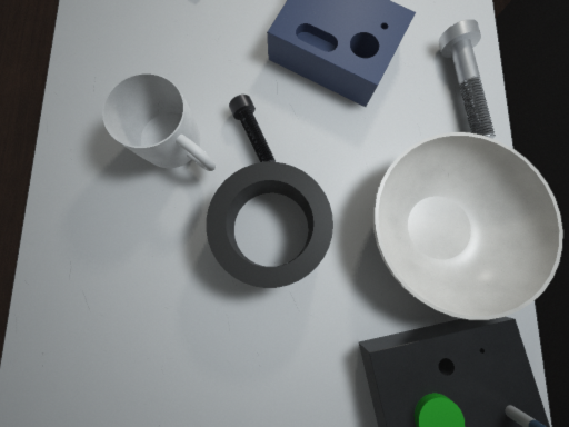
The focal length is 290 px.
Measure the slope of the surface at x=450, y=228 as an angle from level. Approx. 0°.
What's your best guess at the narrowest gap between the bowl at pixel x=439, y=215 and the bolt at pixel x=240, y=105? Approx. 104 millimeters.
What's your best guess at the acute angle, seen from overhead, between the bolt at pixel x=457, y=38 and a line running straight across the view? Approx. 83°.
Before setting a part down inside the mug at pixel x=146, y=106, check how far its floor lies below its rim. Approx. 59 millimeters.
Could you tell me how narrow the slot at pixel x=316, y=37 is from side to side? Approx. 21 millimeters.
